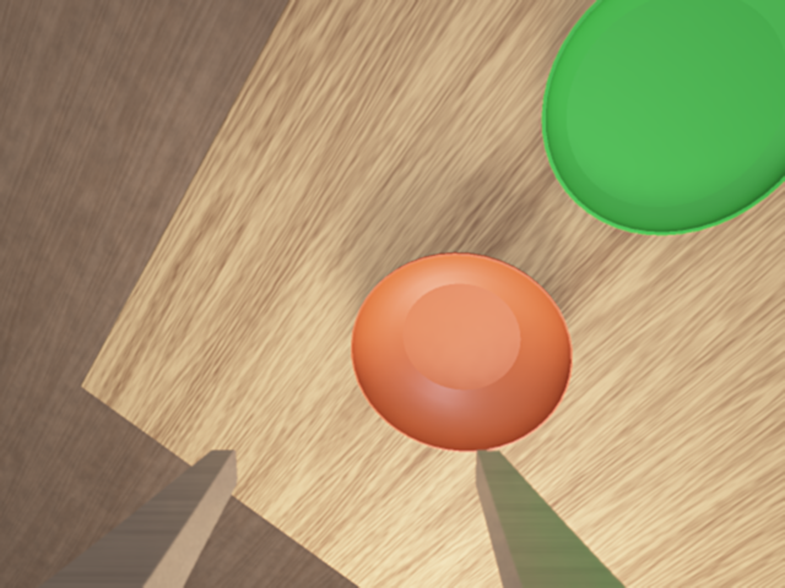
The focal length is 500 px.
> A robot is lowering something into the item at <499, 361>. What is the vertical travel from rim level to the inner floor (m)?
0.033
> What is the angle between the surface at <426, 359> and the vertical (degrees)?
90
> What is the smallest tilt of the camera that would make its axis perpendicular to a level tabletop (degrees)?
23
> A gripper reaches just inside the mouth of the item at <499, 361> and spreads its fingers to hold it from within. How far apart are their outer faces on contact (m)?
0.140
